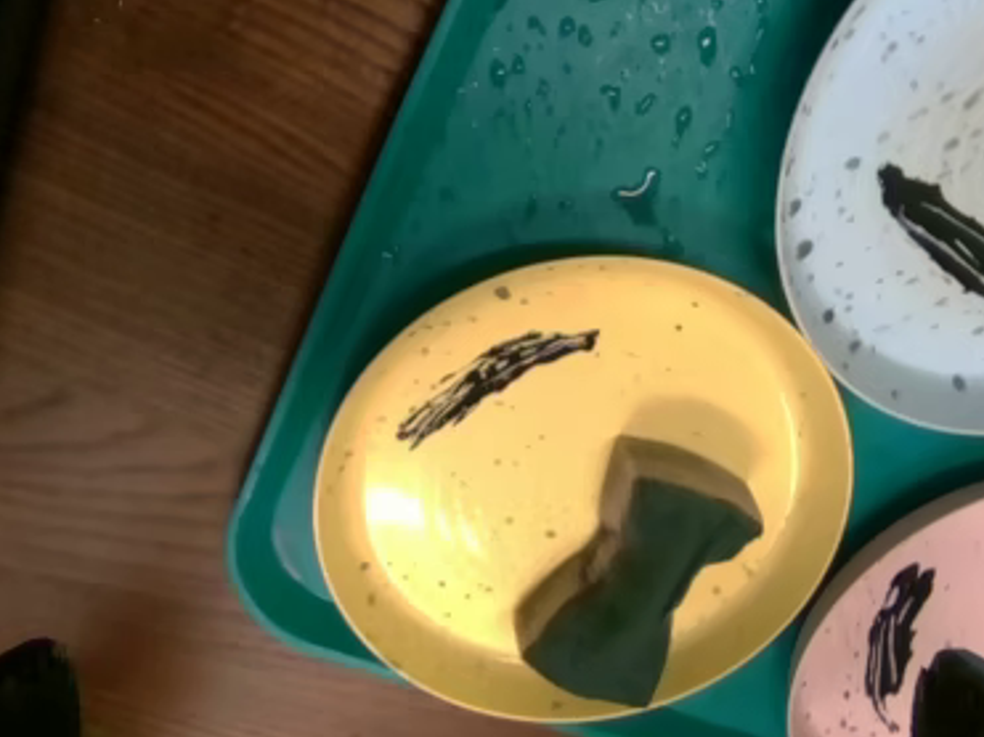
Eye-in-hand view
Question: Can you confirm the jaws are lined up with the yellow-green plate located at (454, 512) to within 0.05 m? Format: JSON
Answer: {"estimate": false}

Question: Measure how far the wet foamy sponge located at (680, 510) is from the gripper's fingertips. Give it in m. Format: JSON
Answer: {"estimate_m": 0.197}

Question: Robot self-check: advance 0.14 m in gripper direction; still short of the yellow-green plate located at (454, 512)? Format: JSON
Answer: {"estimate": true}

